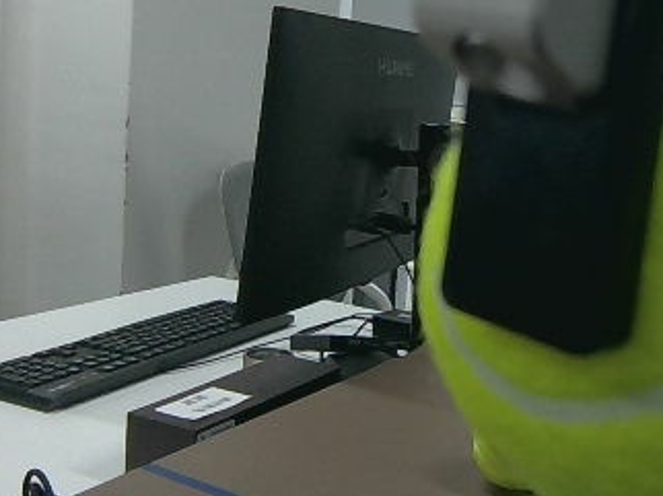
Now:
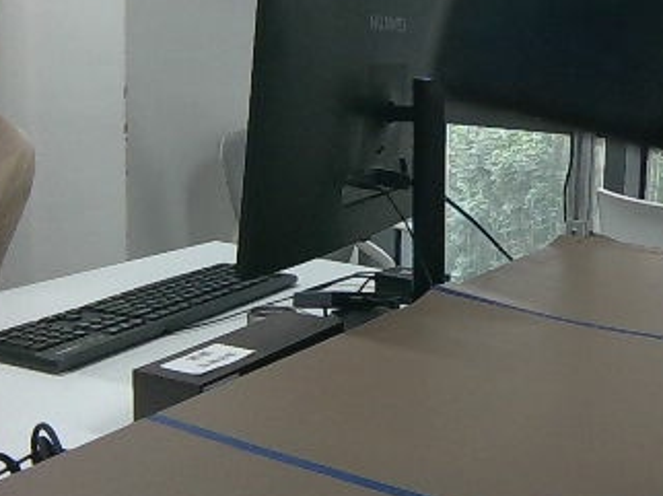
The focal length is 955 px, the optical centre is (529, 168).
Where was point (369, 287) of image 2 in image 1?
[367, 330]
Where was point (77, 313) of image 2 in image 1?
[71, 349]
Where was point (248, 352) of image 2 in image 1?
[244, 398]
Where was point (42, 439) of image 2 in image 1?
[34, 485]
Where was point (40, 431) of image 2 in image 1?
[32, 477]
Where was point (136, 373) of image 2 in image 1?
[130, 416]
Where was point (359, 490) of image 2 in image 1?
out of view
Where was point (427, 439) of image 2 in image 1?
out of view
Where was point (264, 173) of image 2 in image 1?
[268, 217]
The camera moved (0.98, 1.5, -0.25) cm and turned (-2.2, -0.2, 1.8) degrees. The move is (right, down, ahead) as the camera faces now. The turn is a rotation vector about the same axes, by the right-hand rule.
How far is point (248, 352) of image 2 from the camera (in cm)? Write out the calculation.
Match in image 1: (244, 398)
Lens distortion: small
Corrected for the turn = (244, 398) rotated by (2.2, 0.2, -1.8) degrees = (257, 368)
Disparity in y = 368 − 352 = 16 px
Pixels from centre = 368 − 168 = 200 px
Depth = (focal length × move down − pixels from centre × move ahead) ÷ disparity = (955 × 1.5 − 200 × (-0.25)) ÷ 16 = (1432.5 − (-50)) ÷ 16 = 1482.5 ÷ 16 = 92.7 cm
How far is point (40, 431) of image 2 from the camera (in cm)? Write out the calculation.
Match in image 1: (32, 477)
Lens distortion: small
Corrected for the turn = (32, 477) rotated by (2.2, 0.2, -1.8) degrees = (51, 452)
Disparity in y = 452 − 431 = 21 px
Pixels from centre = 452 − 168 = 284 px
Depth = (focal length × move down − pixels from centre × move ahead) ÷ disparity = (955 × 1.5 − 284 × (-0.25)) ÷ 21 = (1432.5 − (-71)) ÷ 21 = 1503.5 ÷ 21 = 71.6 cm
